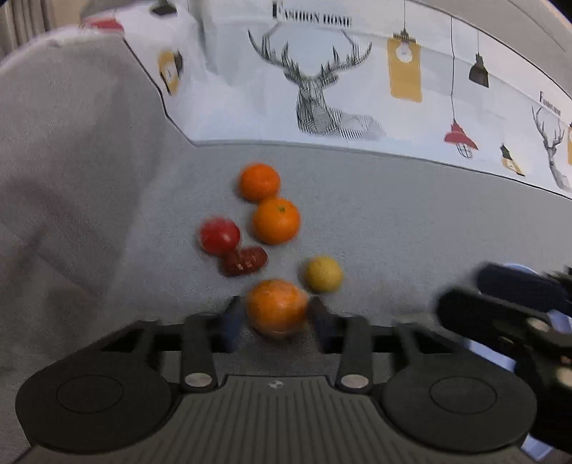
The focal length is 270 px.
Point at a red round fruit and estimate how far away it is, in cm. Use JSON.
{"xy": [219, 236], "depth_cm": 19.2}
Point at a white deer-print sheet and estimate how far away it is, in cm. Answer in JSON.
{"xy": [322, 89], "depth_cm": 33.9}
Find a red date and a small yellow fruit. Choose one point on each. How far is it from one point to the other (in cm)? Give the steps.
Red date: at (245, 261), depth: about 18.9 cm
Small yellow fruit: at (324, 274), depth: about 18.2 cm
Gap in the image plane: about 5.6 cm
Depth gap = 18.9 - 18.2 = 0.7 cm
Distance = sqrt(gap in the image plane^2 + depth gap^2) = sqrt(5.6^2 + 0.7^2) = 5.6 cm
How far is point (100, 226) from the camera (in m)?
0.167
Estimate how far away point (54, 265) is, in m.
0.120
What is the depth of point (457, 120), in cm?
34.5
